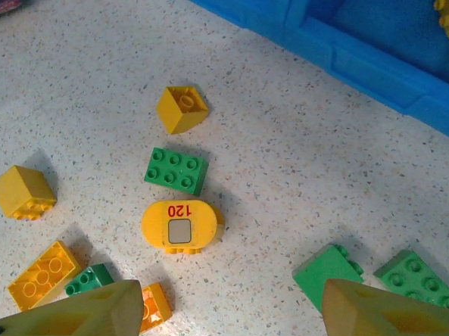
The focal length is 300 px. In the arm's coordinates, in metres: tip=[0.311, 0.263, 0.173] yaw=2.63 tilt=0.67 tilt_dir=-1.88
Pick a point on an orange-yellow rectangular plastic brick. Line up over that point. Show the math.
Orange-yellow rectangular plastic brick: at (158, 313)
Where the gripper would land: (262, 263)
Error right in the image ~ -0.084 m
Error up in the image ~ -0.039 m
Image right, in the arm's axes = (cos(yaw), sin(yaw)) = (cos(2.63), sin(2.63)) = (-0.872, 0.490)
Image up, in the arm's axes = (-sin(yaw), cos(yaw)) = (-0.490, -0.872)
Move = error right * image right + error up * image up = -0.084 * (-0.872, 0.490) + (-0.039) * (-0.490, -0.872) = (0.092, -0.007) m
New position = tip + move = (0.311, 0.263) + (0.092, -0.007) = (0.403, 0.256) m
Distance to move = sqrt(0.092**2 + (-0.007)**2) = 0.092 m
Lined up before the move (within 0.02 m)? 0.092 >= 0.02, so no
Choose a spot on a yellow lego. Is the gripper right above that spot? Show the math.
Yellow lego: at (22, 191)
Where the gripper would land: (262, 263)
Error right in the image ~ -0.213 m
Error up in the image ~ 0.064 m
Image right, in the arm's axes = (cos(yaw), sin(yaw)) = (cos(2.63), sin(2.63)) = (-0.872, 0.490)
Image up, in the arm's axes = (-sin(yaw), cos(yaw)) = (-0.490, -0.872)
Move = error right * image right + error up * image up = -0.213 * (-0.872, 0.490) + 0.064 * (-0.490, -0.872) = (0.154, -0.160) m
New position = tip + move = (0.311, 0.263) + (0.154, -0.160) = (0.465, 0.103) m
Distance to move = sqrt(0.154**2 + (-0.160)**2) = 0.222 m
Lined up (within 0.02 m)? 0.222 >= 0.02, so no
